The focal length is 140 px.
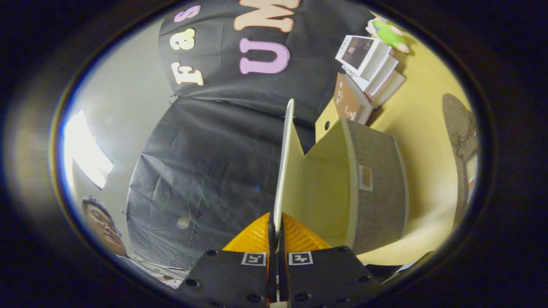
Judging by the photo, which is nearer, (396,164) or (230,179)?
(396,164)

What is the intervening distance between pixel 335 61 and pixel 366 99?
48.9 cm

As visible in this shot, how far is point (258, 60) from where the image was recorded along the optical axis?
2.043 ft

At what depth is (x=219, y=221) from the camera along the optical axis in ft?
2.240

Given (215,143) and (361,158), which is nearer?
(361,158)

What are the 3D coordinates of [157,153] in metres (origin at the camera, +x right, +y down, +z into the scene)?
(-0.905, -0.053, 0.773)

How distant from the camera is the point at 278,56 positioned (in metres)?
0.583

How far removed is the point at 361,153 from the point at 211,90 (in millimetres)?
1159

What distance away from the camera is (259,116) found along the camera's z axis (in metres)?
0.984

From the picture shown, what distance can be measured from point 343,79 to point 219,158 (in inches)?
32.06

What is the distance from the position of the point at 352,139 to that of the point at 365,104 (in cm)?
19.3

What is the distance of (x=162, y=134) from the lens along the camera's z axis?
2.750ft

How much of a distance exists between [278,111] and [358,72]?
0.789 m

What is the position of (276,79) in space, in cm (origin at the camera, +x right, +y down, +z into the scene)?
(-0.5, -58.4, 76.3)

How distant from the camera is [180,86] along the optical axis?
0.847 meters

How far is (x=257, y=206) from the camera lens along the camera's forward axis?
2.460 feet

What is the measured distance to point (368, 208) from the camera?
0.145m

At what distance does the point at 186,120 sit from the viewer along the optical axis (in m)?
0.913

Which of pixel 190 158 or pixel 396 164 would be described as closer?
pixel 396 164

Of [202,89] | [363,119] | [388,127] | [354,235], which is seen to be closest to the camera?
[354,235]

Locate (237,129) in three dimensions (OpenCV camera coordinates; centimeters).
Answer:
(-28.0, -24.3, 94.2)

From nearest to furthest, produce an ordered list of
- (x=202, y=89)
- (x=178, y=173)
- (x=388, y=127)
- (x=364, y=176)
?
(x=364, y=176) < (x=388, y=127) < (x=178, y=173) < (x=202, y=89)

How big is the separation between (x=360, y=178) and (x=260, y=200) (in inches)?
26.68
